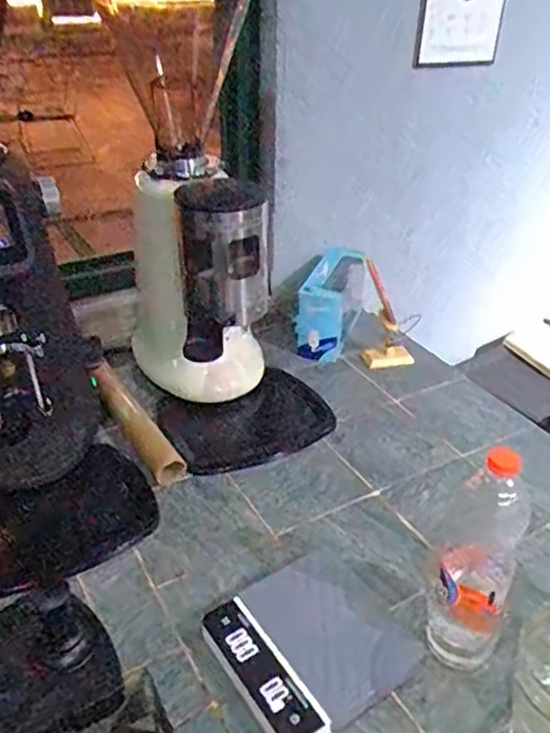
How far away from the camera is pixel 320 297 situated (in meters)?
1.110

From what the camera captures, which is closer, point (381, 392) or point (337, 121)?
point (381, 392)

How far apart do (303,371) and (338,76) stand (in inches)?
21.37

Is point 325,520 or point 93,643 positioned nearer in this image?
point 93,643

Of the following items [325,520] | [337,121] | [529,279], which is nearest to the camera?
[325,520]

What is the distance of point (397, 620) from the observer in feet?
2.210

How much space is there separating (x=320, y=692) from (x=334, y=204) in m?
0.960

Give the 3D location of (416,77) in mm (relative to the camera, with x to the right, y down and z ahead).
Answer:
(275, -562, 1250)

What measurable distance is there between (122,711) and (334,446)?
44.4 cm

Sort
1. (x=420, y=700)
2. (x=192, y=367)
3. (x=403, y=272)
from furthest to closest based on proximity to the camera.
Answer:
(x=403, y=272) > (x=192, y=367) > (x=420, y=700)

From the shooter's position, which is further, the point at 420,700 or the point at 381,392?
the point at 381,392

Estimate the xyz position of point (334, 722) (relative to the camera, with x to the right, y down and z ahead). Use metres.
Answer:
(0.053, 0.319, 0.588)

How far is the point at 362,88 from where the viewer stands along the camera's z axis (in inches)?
47.61

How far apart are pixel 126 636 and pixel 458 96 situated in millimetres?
1173

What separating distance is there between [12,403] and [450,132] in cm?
102.5

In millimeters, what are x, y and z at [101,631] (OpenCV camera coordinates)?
(-169, 259, 642)

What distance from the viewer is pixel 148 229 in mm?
1002

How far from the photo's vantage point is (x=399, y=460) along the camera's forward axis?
91.1cm

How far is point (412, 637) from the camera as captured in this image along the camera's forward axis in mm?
659

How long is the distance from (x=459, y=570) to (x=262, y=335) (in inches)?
27.43

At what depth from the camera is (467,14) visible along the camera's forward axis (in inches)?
48.14

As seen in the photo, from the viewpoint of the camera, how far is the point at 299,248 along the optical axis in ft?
4.359

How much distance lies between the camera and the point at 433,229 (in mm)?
1466
